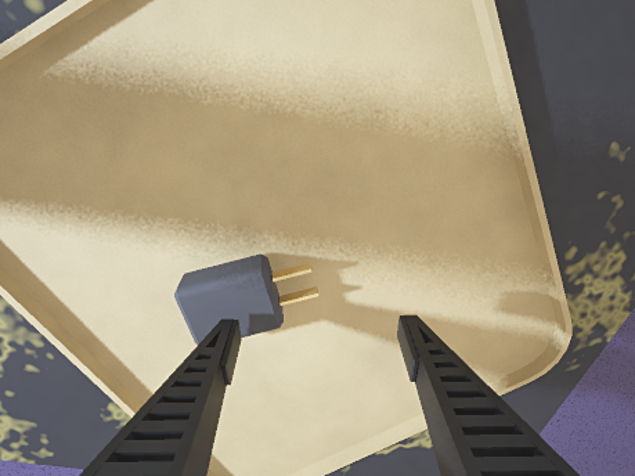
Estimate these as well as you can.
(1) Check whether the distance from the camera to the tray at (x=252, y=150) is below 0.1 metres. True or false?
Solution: False.
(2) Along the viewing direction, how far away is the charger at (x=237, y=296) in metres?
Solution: 0.149 metres.
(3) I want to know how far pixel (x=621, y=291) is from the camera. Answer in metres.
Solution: 0.204 metres.
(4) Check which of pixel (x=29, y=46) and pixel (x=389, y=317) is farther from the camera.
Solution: Pixel (x=389, y=317).
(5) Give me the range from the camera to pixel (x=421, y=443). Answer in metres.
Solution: 0.230 metres.
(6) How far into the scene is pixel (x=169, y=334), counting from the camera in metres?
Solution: 0.174 metres.
